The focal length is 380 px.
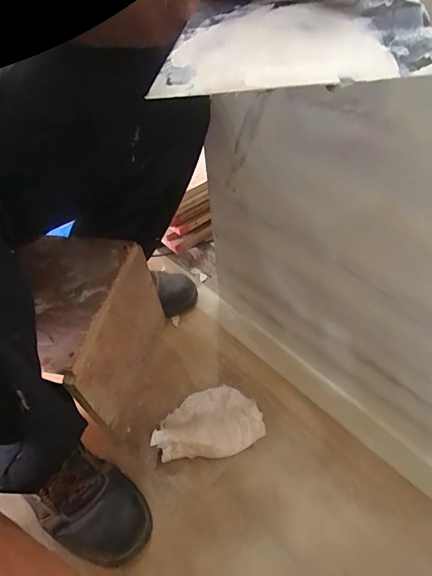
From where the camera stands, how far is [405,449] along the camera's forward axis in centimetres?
55.1

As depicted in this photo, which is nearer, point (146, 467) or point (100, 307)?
point (100, 307)

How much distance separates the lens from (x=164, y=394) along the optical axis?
25.35 inches

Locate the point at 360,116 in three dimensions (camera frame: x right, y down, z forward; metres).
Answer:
(0.131, -0.156, 0.342)

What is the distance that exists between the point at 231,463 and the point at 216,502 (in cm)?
5.6

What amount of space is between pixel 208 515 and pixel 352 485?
21.0cm

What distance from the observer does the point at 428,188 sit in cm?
33.2

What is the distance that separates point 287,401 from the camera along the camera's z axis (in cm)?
62.0

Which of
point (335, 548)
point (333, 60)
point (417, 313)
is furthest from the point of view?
point (335, 548)

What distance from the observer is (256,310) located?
2.320ft

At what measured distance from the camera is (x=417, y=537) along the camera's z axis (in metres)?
0.483

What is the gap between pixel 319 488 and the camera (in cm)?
53.6

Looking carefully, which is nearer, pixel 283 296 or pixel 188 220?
pixel 283 296

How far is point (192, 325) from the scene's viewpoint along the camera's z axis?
0.738m

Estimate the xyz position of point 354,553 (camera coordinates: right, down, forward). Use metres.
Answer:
(0.181, 0.348, 0.480)

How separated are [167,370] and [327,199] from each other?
0.413 meters

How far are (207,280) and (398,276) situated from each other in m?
0.534

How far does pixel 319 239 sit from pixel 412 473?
371 millimetres

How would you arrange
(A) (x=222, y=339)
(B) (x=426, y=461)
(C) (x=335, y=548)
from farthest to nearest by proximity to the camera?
(A) (x=222, y=339), (B) (x=426, y=461), (C) (x=335, y=548)

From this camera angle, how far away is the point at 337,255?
45.6 cm

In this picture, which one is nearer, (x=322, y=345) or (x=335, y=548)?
(x=335, y=548)

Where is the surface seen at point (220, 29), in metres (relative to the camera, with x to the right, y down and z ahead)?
(0.003, -0.148, 0.219)

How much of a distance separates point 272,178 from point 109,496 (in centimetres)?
46.0
